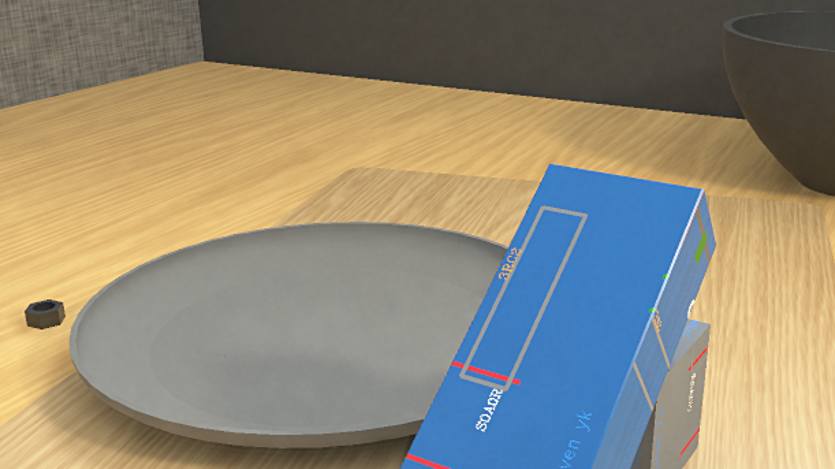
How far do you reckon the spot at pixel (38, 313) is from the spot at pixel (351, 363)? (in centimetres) roughly 13.1 centimeters
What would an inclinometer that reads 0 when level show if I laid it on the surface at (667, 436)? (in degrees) roughly 90 deg
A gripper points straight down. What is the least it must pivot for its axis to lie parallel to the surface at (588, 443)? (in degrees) roughly 52 deg
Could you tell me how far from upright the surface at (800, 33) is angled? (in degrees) roughly 10 deg
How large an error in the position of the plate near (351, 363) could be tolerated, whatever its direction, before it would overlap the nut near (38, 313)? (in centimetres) roughly 1.9 centimeters
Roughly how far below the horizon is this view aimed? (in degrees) roughly 20 deg
